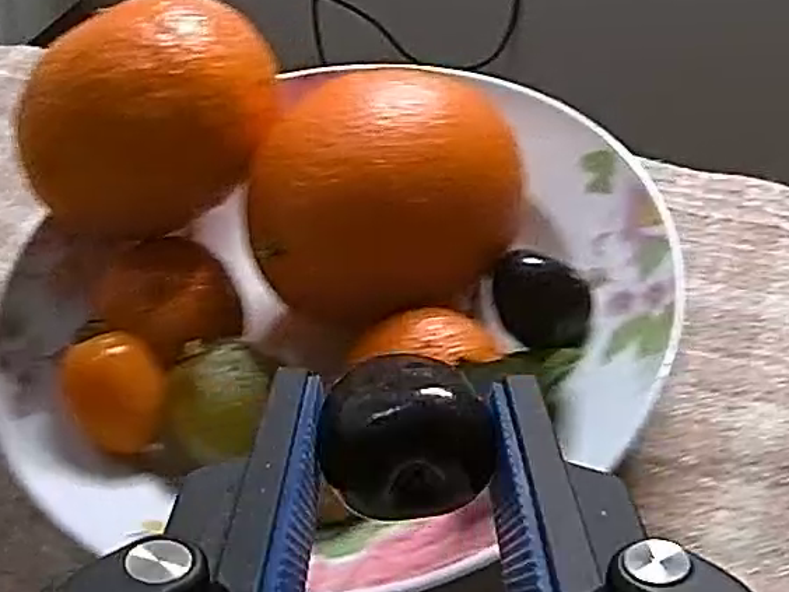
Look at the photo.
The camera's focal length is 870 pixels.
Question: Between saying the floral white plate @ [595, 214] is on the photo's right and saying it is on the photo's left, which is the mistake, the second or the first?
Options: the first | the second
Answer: the second

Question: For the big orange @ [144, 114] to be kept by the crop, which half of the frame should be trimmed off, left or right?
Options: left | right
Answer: right

